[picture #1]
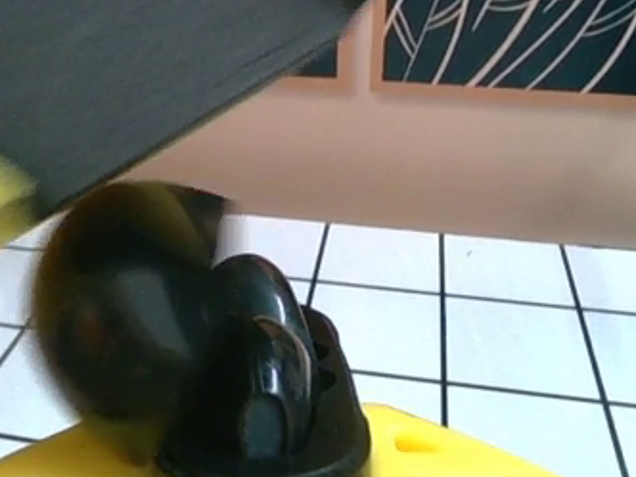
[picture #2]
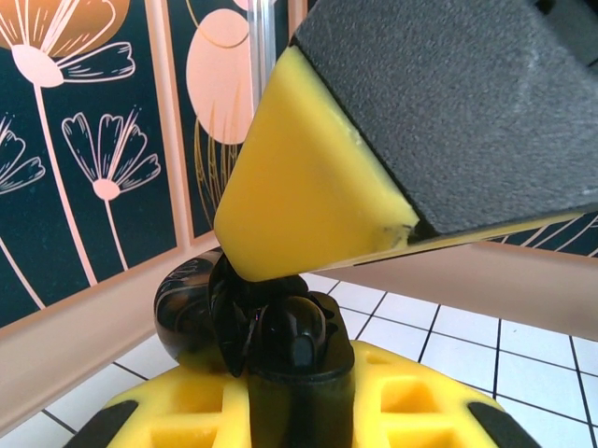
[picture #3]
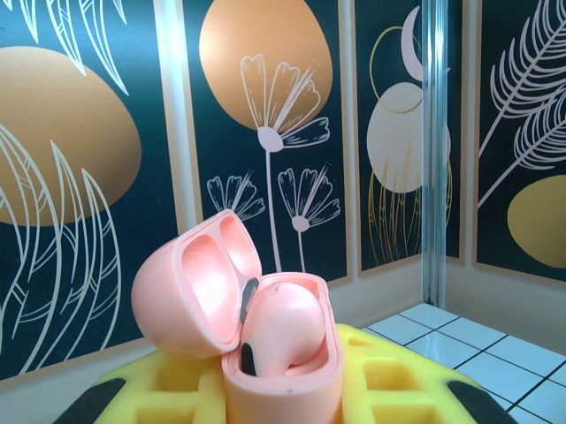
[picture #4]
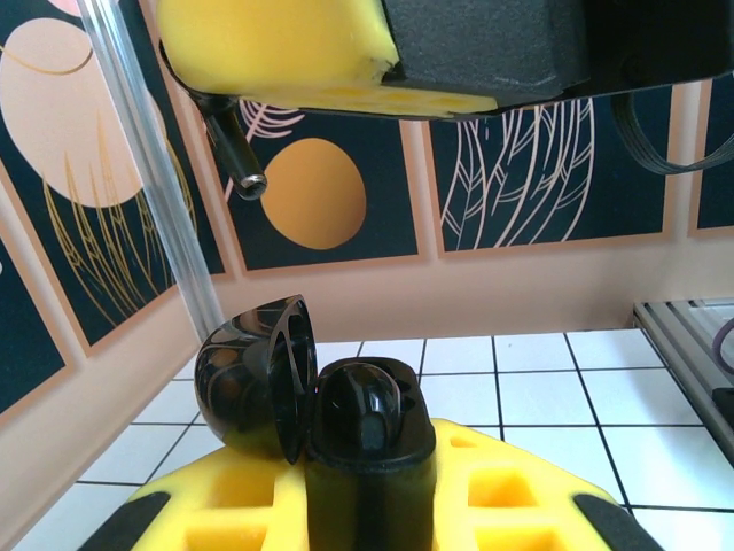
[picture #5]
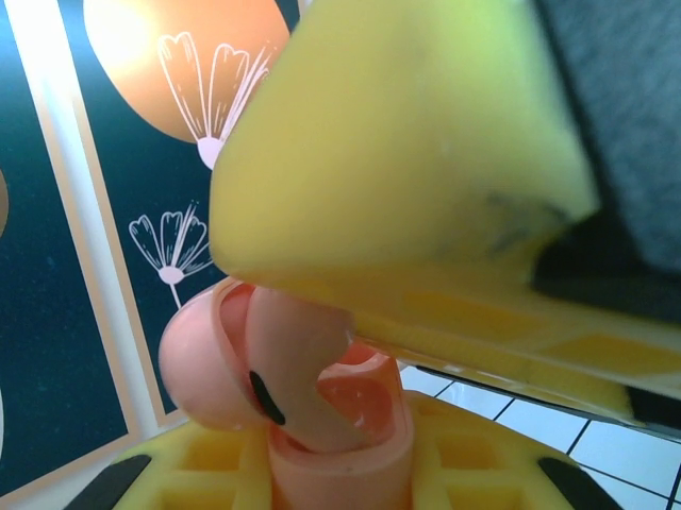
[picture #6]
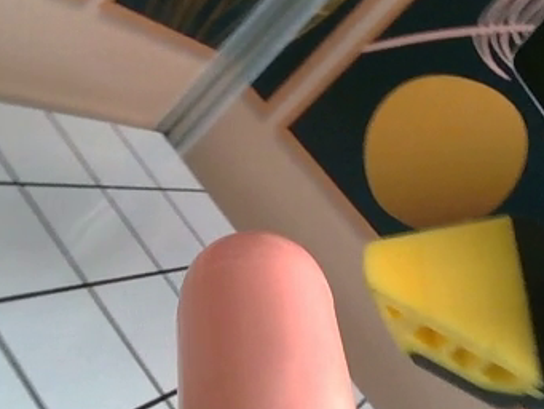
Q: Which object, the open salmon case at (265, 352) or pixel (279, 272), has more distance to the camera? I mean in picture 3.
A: pixel (279, 272)
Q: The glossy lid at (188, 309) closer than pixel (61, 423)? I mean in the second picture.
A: yes
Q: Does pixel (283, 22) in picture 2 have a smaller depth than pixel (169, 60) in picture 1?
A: no
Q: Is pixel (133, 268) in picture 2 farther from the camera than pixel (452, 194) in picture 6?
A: no
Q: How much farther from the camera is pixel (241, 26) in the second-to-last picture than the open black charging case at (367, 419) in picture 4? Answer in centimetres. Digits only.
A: 47.6
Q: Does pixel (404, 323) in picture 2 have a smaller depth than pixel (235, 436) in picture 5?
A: no
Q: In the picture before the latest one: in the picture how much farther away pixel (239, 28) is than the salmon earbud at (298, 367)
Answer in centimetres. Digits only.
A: 48.4
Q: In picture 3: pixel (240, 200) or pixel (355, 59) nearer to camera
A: pixel (240, 200)
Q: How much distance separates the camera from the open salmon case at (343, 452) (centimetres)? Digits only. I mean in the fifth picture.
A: 5.9
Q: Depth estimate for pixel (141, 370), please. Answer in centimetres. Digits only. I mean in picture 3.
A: 6.9
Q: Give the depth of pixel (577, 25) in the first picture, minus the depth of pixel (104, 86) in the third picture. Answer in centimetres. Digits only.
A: 16.7
